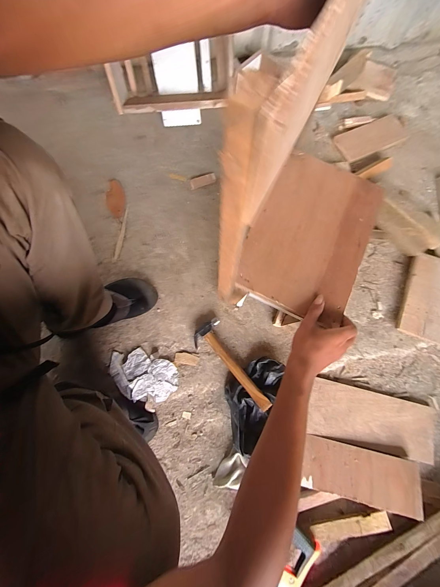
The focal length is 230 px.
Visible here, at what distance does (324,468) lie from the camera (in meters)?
0.54

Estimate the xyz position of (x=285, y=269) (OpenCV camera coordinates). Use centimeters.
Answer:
(12.3, -4.6, 44.1)

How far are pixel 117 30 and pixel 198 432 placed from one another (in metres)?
0.69

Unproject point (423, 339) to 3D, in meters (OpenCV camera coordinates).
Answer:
(0.540, 0.122, 0.623)

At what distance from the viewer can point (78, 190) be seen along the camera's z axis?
0.72 meters

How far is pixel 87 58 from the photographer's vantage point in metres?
0.22

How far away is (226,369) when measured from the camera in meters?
0.60

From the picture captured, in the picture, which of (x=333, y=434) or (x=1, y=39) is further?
(x=333, y=434)

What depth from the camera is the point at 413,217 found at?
2.126ft

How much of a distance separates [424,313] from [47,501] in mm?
817

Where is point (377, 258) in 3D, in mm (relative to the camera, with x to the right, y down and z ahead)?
(456, -101, 680)

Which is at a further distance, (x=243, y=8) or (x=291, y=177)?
(x=291, y=177)

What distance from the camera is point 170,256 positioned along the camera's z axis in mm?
678

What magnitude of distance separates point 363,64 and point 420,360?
0.96m

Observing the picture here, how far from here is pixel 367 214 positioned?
47.1cm

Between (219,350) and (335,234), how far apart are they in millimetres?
368

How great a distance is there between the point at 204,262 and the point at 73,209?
393mm

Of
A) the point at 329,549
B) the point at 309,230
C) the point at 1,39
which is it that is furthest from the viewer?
the point at 329,549

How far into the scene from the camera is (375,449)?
56.0 cm

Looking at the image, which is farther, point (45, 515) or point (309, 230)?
point (309, 230)

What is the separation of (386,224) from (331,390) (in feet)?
1.56

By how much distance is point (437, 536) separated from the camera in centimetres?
51.2

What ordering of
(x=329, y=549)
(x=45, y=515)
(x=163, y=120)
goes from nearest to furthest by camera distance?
(x=45, y=515), (x=329, y=549), (x=163, y=120)
